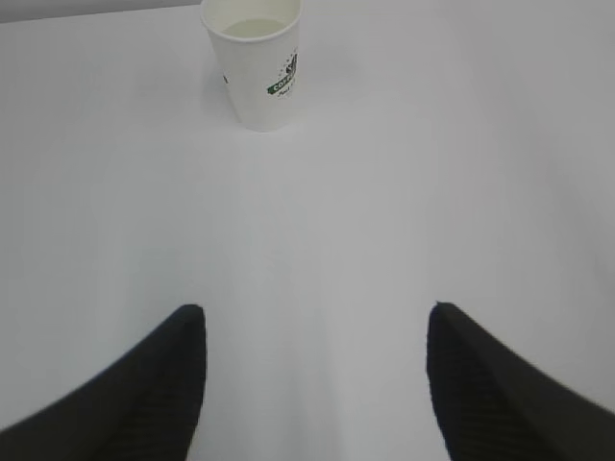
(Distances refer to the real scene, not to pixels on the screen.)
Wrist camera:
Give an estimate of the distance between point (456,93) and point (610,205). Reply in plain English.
Roughly 17.7 centimeters in a straight line.
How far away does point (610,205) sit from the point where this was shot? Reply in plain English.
Maybe 40.3 centimeters.
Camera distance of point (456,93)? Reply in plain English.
48.8 centimeters.
